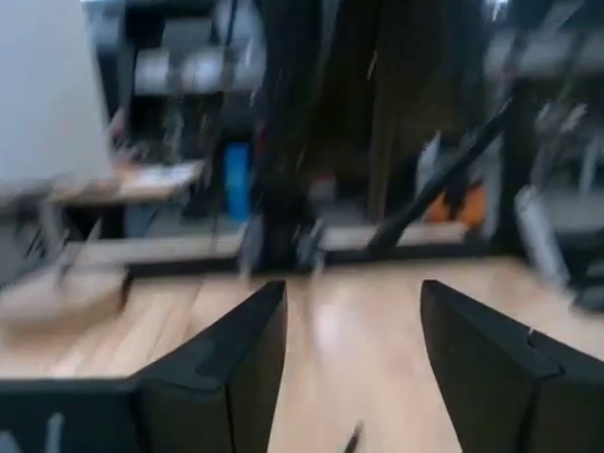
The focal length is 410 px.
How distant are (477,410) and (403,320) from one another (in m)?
0.400

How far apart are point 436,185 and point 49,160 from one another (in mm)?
488

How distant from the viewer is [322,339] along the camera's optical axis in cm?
42.9

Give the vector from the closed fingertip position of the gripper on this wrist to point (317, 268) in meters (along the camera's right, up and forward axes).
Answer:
(0.009, -0.041, 0.481)

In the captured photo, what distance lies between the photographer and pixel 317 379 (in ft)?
1.193

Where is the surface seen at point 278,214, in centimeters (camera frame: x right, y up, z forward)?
(-3.3, 1.7, 60.3)

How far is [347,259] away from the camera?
0.612 metres

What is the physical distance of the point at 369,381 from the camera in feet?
1.174

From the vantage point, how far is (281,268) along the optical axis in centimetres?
60.6

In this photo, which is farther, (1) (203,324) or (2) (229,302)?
(2) (229,302)

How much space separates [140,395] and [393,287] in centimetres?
53.0

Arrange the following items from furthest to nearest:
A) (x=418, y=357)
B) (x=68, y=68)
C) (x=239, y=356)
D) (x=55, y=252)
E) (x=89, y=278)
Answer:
(x=89, y=278), (x=55, y=252), (x=68, y=68), (x=418, y=357), (x=239, y=356)

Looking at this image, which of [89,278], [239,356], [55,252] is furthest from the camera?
[89,278]

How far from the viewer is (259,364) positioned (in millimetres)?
77

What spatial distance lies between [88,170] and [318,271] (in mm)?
317

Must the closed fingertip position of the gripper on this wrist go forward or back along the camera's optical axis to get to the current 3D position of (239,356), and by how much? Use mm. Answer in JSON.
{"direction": "back", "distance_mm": 42}

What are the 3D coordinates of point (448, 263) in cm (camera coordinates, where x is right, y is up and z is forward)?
(22.8, -5.8, 62.2)

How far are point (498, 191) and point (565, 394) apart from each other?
0.626 metres

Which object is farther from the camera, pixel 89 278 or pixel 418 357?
pixel 89 278

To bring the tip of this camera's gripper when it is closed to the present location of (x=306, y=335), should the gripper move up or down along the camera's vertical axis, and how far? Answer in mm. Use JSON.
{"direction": "down", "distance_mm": 97}

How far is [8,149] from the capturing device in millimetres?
409

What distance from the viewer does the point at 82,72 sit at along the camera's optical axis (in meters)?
0.443

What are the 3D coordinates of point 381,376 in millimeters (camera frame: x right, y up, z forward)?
(72, -136, 363)

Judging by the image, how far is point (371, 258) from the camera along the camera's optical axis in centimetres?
61.6

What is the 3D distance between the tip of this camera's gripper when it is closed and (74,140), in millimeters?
431

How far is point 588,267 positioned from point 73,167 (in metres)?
0.734
